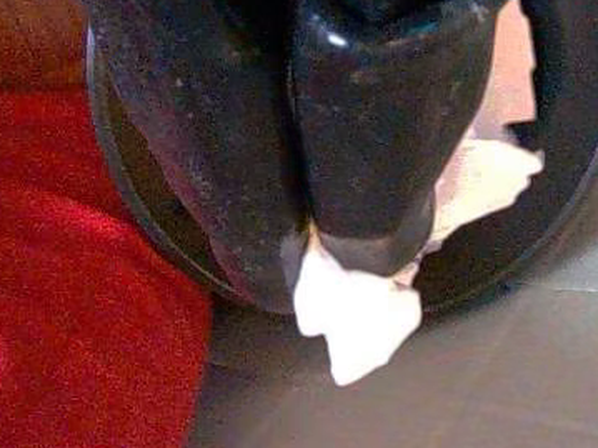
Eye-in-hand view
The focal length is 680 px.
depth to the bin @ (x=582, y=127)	0.365 meters.
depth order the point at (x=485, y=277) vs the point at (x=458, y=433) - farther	The point at (x=485, y=277).
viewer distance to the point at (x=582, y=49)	0.368 meters.
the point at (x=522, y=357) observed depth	0.312 meters.
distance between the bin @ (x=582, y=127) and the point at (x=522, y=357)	0.141 meters.
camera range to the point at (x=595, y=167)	0.352 meters.
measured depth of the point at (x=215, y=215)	0.071 meters.
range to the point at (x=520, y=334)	0.329 meters.
